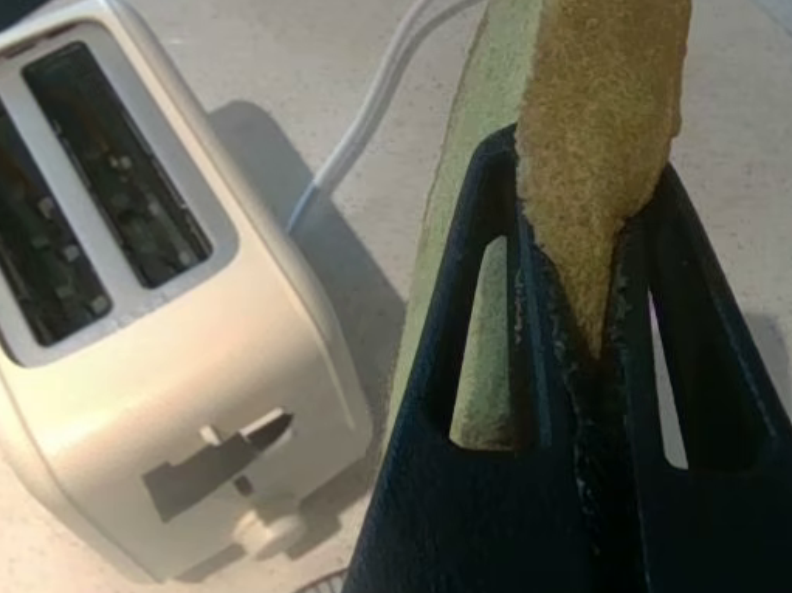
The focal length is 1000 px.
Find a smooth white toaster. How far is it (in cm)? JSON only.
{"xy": [130, 299], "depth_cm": 38.2}
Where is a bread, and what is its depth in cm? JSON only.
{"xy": [578, 47], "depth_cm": 11.0}
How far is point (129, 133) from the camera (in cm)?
42.2
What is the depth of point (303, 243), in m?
0.583
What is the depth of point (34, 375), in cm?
36.1
